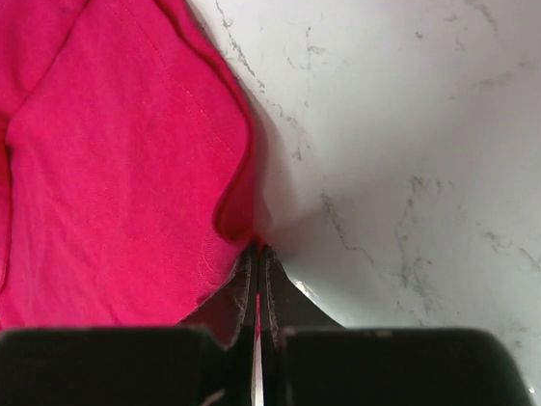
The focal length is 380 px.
How much distance separates the camera from the point at <527, 11>? (Unit: centimeters) No need to be exact.
9 cm
For this image, is the camera closer to the point at <240, 40> or not, when compared with the point at <380, 89>?
No
Estimate the distance between the camera and the point at <317, 143>. (Unit: centimeters) No need to be exact.
13 cm
Camera-to-point at <538, 149> range? (Unit: centimeters) No need to be exact.
9 cm
From where the camera stands, is the point at <402, 275> or the point at <15, 192> closer?
The point at <402, 275>
What's the 3D distance the point at <15, 192> to the point at <380, 89>? (Unit: centimeters) No need to be exact.
29 cm
What is the true 3D distance from the point at <538, 149> to the point at <317, 143>? (Unit: centimeters) No need to be exact.
6 cm
Find the real distance, not the image one, between the point at <527, 11> and the point at <240, 40>. (Unit: centimeters) No need to be exact.
9 cm
